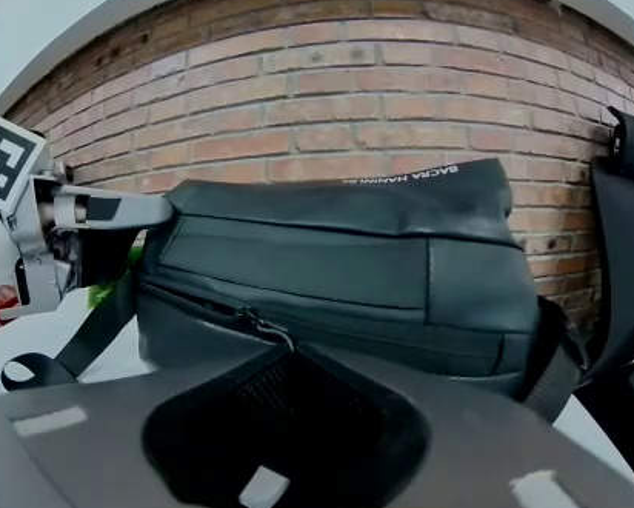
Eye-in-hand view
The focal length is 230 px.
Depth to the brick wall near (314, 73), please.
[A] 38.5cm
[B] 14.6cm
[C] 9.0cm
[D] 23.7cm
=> A
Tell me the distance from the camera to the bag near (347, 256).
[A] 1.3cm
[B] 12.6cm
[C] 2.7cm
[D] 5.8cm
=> B
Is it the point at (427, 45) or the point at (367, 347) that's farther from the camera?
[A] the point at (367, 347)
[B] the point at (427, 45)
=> B
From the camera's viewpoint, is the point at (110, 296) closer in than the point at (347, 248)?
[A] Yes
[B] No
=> B
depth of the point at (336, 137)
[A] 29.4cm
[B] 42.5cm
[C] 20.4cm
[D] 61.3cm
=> B
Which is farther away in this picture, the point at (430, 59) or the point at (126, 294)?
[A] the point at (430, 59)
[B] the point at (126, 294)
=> A
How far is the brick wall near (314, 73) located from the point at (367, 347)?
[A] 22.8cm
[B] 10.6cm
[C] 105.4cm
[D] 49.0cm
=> D
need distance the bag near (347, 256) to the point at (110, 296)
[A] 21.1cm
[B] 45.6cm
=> A
